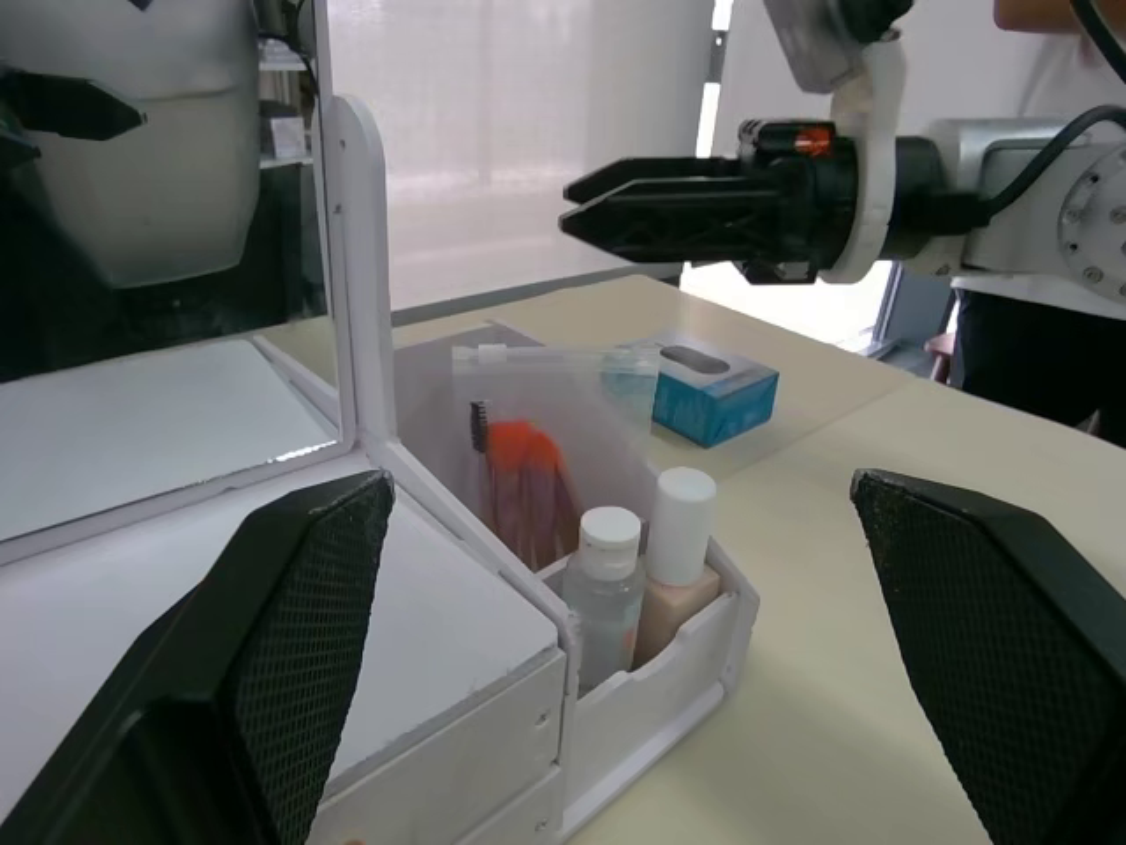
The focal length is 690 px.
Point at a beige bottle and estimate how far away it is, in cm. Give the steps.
Position in the image: (681, 585)
Edges: (676, 633), (694, 470)
Size in the image = sqrt((694 - 676)^2 + (633 - 470)^2) = 164 px
Real size: about 6.8 cm
Distance = focal length * real size / size in the image = 690 * 6.8 / 164 = 28.6 cm
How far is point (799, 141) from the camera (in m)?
0.267
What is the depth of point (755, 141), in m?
0.270
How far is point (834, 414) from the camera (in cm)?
60.3
